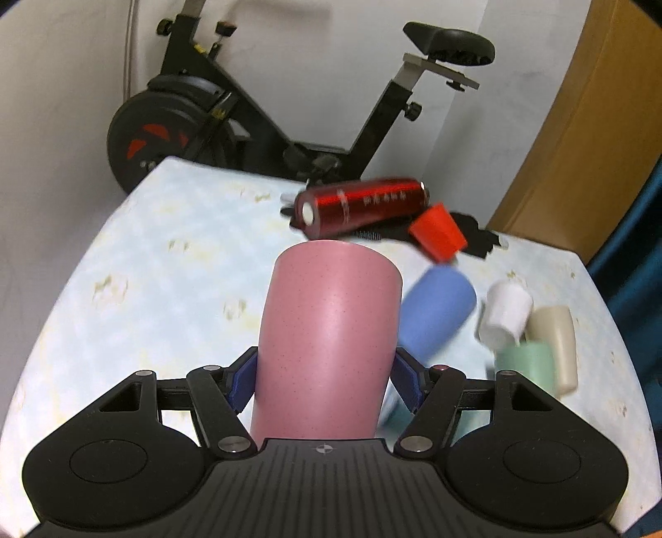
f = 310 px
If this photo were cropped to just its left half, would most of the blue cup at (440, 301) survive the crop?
No
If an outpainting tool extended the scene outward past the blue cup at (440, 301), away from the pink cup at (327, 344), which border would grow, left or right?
Right
